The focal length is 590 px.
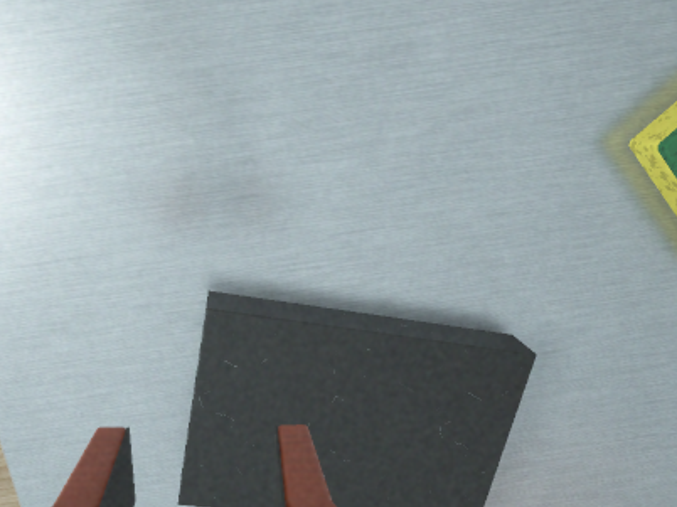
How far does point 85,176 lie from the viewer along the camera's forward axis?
0.261 meters

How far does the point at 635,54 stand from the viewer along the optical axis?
0.968ft

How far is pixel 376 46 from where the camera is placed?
0.273 meters

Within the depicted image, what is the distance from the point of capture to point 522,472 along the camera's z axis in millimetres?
343

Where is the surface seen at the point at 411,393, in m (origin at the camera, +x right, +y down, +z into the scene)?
(0.035, 0.067, 0.287)

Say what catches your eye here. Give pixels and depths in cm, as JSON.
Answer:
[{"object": "box", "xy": [362, 408], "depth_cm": 28.4}]

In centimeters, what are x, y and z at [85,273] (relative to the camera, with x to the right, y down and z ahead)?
(-12.1, 0.9, 27.1)

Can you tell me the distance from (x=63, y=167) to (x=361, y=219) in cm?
14.0

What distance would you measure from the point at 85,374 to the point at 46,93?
0.441 feet

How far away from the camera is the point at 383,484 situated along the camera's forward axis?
297 mm

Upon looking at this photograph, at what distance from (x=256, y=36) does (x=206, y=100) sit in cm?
3.4

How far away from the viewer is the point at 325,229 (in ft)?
0.945

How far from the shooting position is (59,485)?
29.5cm

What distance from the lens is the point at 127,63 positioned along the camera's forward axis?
0.834 feet
